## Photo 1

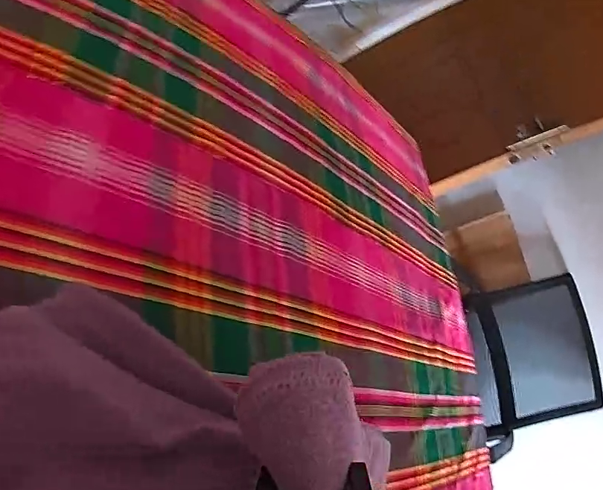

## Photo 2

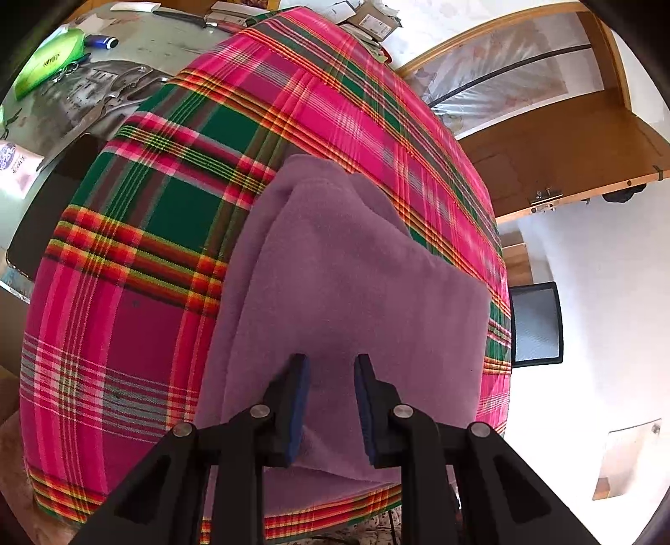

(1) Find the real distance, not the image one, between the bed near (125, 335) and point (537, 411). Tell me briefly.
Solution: 1.58m
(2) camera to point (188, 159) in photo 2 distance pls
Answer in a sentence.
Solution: It's about 0.12m away.
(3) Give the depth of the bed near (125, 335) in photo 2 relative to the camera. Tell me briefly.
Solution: Around 0.09m.
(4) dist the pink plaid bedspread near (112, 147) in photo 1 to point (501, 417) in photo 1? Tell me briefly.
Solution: About 1.33m, straight-line.
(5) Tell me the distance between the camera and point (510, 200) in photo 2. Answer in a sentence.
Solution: I'd estimate 0.96m.
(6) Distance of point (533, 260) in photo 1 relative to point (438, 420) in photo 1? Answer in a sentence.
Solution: It's about 1.12m.
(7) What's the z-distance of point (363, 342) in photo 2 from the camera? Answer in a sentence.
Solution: It's 0.13m away.
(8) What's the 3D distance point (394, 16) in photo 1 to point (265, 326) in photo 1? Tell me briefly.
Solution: Around 1.87m.
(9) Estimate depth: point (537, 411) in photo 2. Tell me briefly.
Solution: 0.93m or so.
